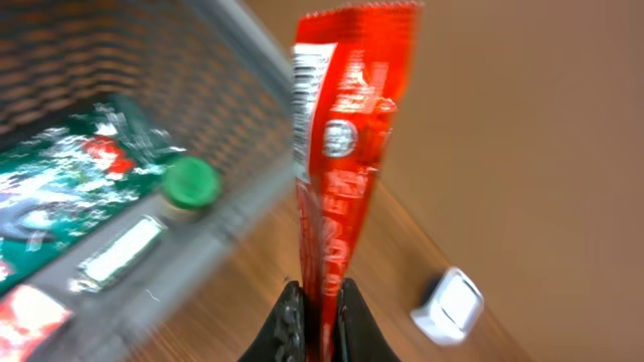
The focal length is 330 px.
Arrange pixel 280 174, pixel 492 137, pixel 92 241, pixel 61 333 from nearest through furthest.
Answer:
pixel 280 174
pixel 61 333
pixel 92 241
pixel 492 137

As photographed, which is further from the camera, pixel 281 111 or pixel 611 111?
pixel 611 111

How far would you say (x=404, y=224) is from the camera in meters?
0.75

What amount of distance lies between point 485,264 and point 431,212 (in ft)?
0.55

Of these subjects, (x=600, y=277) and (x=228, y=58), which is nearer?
(x=228, y=58)

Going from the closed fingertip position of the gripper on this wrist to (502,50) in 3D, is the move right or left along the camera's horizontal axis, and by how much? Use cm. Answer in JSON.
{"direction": "right", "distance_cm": 26.6}

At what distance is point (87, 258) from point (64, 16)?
0.27 metres

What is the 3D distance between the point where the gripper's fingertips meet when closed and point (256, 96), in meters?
0.31

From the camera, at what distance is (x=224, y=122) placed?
41.5cm

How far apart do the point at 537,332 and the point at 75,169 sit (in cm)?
95.5

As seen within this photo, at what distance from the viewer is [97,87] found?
1.432 feet

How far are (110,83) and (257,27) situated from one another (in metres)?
0.25

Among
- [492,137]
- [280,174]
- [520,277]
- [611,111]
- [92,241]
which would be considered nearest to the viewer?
[280,174]

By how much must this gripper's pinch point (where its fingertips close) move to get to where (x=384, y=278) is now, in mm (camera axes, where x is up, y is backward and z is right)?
(-163, -569, 127)

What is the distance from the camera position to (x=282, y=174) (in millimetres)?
286

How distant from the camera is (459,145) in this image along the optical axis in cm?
60.6

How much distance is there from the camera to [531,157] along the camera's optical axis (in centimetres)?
54.0

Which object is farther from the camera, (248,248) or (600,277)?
(600,277)

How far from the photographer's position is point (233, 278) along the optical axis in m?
0.51

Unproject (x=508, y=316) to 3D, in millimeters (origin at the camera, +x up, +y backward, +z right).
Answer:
(-325, -781, 448)

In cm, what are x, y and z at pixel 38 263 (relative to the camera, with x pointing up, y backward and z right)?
(-9.0, -35.4, -31.2)

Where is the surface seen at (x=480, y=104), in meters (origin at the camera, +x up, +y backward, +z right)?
(0.130, -0.542, 0.263)

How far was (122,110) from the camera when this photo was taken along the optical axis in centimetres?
45.5

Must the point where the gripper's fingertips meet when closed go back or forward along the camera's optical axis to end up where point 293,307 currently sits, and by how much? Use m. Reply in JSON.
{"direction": "back", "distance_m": 0.018}

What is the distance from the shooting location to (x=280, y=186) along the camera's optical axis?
27.7cm

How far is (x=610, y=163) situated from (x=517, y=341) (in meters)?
0.54

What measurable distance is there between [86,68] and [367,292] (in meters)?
0.57
